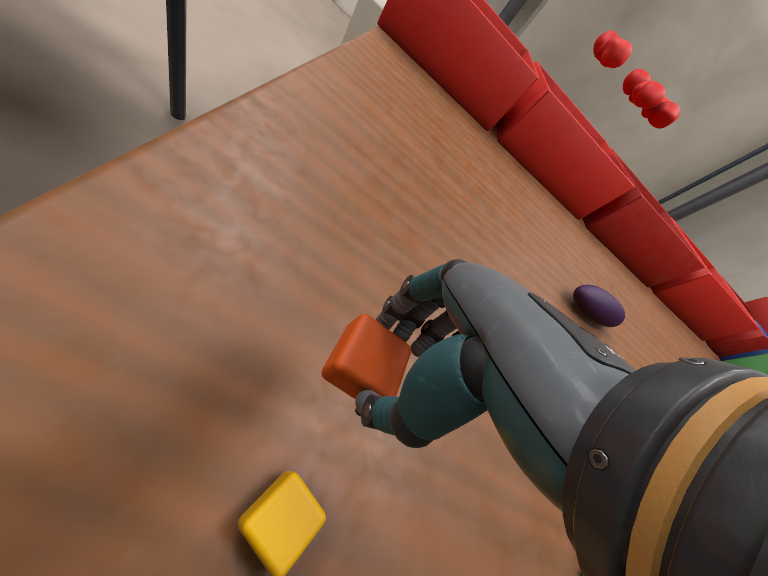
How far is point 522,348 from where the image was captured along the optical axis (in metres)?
0.080

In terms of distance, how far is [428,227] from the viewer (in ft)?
1.827

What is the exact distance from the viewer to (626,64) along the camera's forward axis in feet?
9.422

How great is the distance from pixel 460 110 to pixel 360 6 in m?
1.847

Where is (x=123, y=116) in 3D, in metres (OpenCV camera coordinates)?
(-1.113, -0.733, 1.165)

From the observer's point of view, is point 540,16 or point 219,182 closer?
point 219,182

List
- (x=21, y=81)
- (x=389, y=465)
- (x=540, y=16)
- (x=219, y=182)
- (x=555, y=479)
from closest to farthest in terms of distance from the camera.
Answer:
(x=555, y=479) < (x=389, y=465) < (x=219, y=182) < (x=21, y=81) < (x=540, y=16)

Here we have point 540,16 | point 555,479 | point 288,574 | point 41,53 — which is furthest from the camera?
point 540,16

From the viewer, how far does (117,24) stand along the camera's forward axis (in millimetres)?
1354

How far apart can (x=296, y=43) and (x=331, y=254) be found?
2.723 metres

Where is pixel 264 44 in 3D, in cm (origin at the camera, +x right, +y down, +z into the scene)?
(-85.8, -174.8, 195.8)

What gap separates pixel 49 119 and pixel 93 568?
1.565 metres

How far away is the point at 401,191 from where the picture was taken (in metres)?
0.561

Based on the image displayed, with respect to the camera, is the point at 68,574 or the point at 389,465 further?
the point at 389,465

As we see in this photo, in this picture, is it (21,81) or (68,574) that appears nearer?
(68,574)

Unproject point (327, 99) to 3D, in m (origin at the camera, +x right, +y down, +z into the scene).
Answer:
(-0.117, -0.389, 0.563)

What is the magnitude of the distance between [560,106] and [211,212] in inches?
47.00

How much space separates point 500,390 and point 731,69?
4.851 metres

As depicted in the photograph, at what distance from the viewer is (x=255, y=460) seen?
0.242 meters

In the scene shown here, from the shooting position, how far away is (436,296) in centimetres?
16.0

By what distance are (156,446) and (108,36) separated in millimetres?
2050

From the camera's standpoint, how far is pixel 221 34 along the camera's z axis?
1750 mm

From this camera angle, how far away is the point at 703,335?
5.120ft
